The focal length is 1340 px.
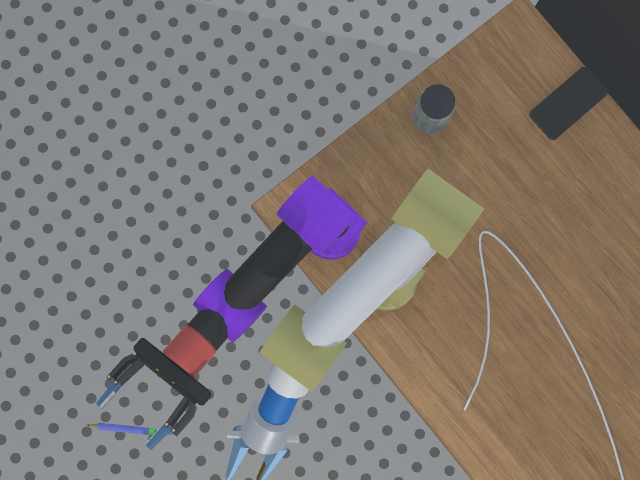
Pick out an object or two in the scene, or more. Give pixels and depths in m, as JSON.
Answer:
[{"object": "phone", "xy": [568, 103], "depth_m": 2.497}]

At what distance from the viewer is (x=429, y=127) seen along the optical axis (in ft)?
7.985

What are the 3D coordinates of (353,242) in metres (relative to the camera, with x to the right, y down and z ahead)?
(0.060, 0.004, 2.410)

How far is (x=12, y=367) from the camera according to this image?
3.252 meters

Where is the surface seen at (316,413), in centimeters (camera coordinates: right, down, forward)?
(-0.9, 42.4, 326.9)

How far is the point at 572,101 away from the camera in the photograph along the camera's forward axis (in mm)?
2498

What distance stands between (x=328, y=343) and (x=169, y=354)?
1.329 ft

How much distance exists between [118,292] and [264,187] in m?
0.446

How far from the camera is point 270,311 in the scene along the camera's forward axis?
330.3cm

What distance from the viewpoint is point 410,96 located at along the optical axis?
2493 mm

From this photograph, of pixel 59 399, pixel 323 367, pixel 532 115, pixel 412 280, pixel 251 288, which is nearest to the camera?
pixel 323 367

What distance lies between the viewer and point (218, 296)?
2.118 metres

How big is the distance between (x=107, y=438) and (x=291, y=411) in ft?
4.751

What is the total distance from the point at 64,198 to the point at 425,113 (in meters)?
1.259

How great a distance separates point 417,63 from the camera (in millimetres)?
3420

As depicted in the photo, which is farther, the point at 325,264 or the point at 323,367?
the point at 325,264

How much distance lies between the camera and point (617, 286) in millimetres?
2455

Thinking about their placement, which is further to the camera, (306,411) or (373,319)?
(306,411)
